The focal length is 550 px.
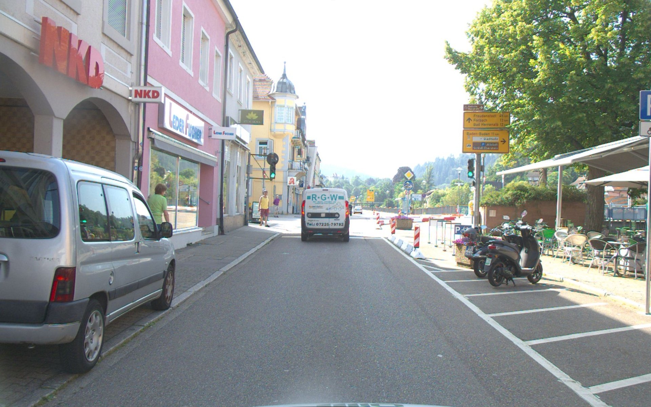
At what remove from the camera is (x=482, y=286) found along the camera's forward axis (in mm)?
9970

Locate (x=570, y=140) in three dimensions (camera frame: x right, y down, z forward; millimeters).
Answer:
(10347, -2441, 23591)

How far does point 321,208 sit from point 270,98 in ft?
115

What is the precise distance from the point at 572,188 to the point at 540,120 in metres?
7.77

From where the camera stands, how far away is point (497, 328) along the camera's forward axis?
657 cm

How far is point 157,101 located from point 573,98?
14.3m

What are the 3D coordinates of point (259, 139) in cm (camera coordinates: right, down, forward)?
(-688, -560, 5268)

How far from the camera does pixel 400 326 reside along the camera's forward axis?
21.7ft

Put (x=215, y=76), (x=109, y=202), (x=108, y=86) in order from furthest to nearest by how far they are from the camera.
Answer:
(x=215, y=76), (x=108, y=86), (x=109, y=202)

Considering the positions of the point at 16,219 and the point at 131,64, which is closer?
the point at 16,219

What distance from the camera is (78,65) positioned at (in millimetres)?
8326

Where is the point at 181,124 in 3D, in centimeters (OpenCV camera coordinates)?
(-396, -192, 1454)

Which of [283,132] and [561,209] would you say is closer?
[561,209]

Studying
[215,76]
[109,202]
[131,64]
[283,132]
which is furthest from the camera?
[283,132]

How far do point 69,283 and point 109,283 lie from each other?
70 centimetres

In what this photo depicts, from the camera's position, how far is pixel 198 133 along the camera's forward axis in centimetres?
1625

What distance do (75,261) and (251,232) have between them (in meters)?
18.2

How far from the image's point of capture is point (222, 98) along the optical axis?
20.4 metres

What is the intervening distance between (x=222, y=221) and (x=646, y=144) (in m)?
14.0

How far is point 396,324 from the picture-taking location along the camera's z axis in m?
6.79

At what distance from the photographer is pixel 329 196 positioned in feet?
62.9

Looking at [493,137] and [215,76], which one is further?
[493,137]

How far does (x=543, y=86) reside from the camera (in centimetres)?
1969
